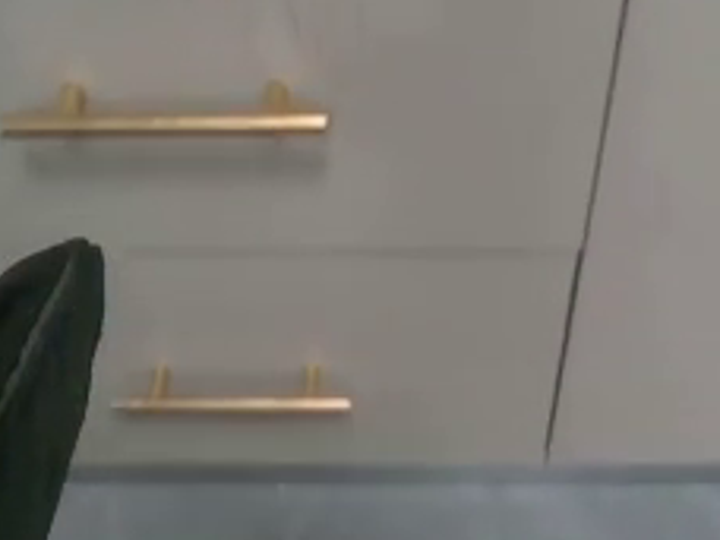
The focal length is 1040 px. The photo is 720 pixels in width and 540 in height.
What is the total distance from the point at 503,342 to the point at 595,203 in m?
0.141

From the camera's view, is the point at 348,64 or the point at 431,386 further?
the point at 431,386

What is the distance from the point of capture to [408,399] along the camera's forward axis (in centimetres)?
74.5

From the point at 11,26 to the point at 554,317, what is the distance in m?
0.372

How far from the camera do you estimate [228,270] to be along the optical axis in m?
0.636

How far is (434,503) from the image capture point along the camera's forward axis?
84.5 centimetres

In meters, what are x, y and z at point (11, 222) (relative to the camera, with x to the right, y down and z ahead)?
(-0.199, -0.027, 0.606)

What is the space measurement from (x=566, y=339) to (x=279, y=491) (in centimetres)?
30.2

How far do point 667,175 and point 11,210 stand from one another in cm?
37.1

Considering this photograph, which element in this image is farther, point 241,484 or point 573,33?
point 241,484

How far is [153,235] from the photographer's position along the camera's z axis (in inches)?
24.07

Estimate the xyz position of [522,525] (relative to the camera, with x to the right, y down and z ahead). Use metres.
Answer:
(0.132, 0.206, 0.825)

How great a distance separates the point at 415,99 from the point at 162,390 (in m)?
0.301

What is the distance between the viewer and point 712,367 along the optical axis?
718mm

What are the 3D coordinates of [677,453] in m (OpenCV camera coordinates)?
(0.249, 0.144, 0.796)

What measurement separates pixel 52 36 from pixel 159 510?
18.78 inches

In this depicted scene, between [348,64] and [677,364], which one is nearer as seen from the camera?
[348,64]

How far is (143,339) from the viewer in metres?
0.693

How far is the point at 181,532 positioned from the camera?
847 millimetres

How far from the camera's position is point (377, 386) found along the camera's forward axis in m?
0.732

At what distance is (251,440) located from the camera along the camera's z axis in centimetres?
79.1
